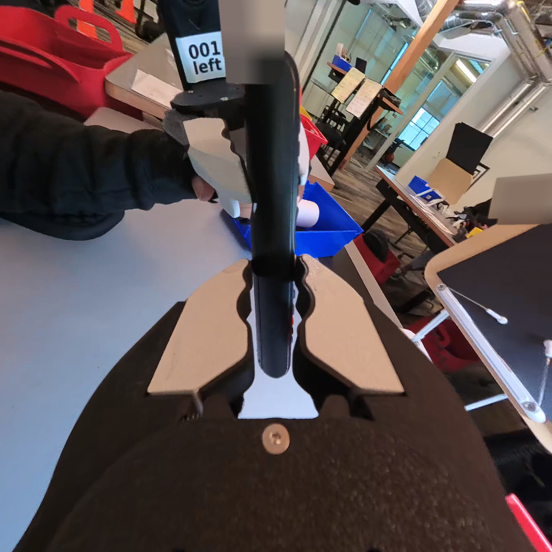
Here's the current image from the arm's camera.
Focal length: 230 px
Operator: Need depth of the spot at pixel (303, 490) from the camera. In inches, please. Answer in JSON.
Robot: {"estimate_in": 1.7}
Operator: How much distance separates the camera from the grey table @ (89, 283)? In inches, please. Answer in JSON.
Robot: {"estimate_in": 11.7}
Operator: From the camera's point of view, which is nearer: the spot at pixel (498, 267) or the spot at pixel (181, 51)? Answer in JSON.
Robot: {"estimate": "spot at pixel (181, 51)"}
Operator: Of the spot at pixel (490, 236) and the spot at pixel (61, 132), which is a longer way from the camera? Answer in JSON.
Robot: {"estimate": "spot at pixel (490, 236)"}
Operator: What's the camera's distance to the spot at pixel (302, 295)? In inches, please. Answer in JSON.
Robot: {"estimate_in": 4.0}
